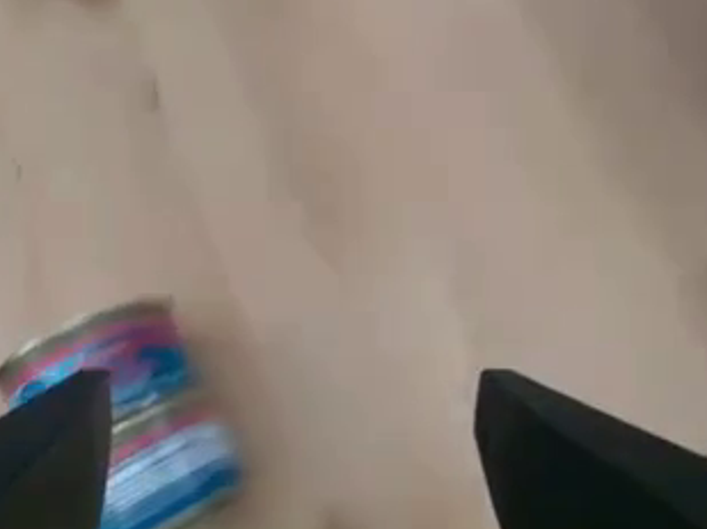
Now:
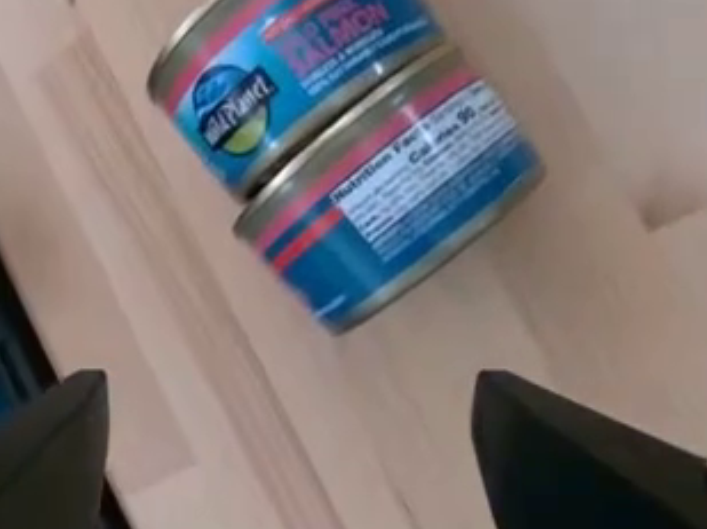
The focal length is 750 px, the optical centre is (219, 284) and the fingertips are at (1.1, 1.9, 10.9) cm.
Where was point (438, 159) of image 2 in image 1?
[168, 466]
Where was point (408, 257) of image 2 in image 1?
out of view
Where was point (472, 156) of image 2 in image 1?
[191, 469]
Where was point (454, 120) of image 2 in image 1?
[185, 443]
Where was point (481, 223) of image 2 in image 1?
[192, 514]
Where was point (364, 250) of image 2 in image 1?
[112, 520]
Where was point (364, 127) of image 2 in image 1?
[127, 436]
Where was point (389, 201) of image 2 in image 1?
[133, 489]
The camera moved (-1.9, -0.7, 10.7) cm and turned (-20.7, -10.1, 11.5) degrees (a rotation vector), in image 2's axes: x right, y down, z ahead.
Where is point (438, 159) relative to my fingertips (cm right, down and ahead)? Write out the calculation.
In image 1: (168, 466)
Lens distortion: small
With the camera's turn undone = (168, 466) rotated by (20.7, 10.1, -11.5) degrees = (310, 186)
Disparity in x = 310 − 438 = -128 px
Pixels from centre = 310 − 219 = 91 px
Depth = (focal length × move right − pixels from centre × move ahead) / disparity = (750 × (-1.9) − 91 × 10.7) / (-128) = (-1425 − 973.7) / (-128) = -2398.7 / (-128) = 18.7 cm
Right of the camera = (x − centre x) × depth / focal length = (438 − 219) × 18.7 / 750 = 5.5 cm
Down from the camera = (y − centre y) × depth / focal length = (159 − 284) × 18.7 / 750 = -3.1 cm
From the fingertips = (right, down, depth) − fingertips = (5.5, -3.1, 18.7) − (1.1, 1.9, 10.9) = (4.4, -5.0, 7.8) cm
Would the fingertips close on that exact spot? no
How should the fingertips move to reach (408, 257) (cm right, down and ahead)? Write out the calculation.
In image 1: out of view, so can't triangulate
Depth by eye ≈ 19.1 cm
Right of the camera = (x − centre x) × depth / focal length = (408 − 219) × 19.1 / 750 = 4.8 cm
Down from the camera = (y − centre y) × depth / focal length = (257 − 284) × 19.1 / 750 = -0.7 cm
From the fingertips = (right, down, depth) − fingertips = (4.8, -0.7, 19.1) − (1.1, 1.9, 10.9) = (3.7, -2.6, 8.2) cm
Would the fingertips close on that exact spot? no
